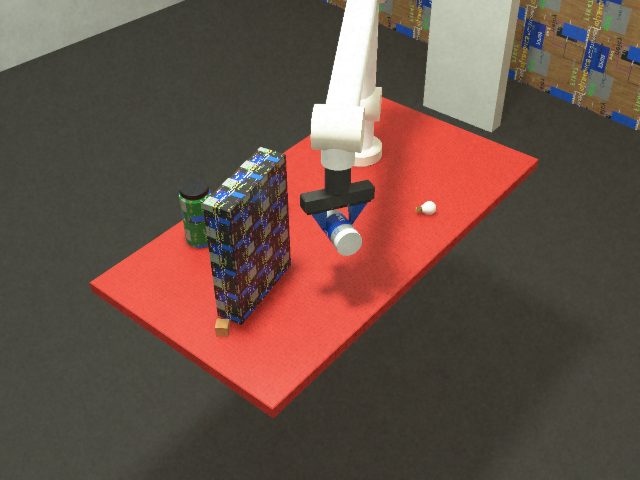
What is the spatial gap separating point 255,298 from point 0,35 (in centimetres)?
308.5

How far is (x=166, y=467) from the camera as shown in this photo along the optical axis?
2332 millimetres

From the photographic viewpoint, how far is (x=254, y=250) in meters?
1.533

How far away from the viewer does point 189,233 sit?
1734mm

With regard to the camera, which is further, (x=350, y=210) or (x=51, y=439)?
(x=51, y=439)

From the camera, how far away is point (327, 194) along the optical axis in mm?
1510

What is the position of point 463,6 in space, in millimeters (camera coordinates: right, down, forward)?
(612, -995, 3400)

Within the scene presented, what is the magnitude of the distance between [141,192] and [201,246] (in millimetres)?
1675

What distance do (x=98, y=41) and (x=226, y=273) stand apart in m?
3.269

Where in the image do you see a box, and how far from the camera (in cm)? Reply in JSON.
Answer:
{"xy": [248, 234], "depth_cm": 149.0}

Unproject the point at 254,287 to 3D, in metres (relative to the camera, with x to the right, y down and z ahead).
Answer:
(-0.130, 0.094, 1.584)

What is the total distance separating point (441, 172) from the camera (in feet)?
6.460

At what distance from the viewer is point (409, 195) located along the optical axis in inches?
74.80

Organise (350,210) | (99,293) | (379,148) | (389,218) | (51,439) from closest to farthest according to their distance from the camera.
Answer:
(350,210) → (99,293) → (389,218) → (379,148) → (51,439)

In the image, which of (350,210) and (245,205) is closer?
(245,205)

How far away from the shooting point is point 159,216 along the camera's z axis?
3.218 m

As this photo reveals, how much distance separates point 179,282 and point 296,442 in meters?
0.909

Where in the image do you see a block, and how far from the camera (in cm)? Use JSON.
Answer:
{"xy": [222, 327], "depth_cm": 154.8}

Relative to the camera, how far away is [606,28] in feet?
11.578
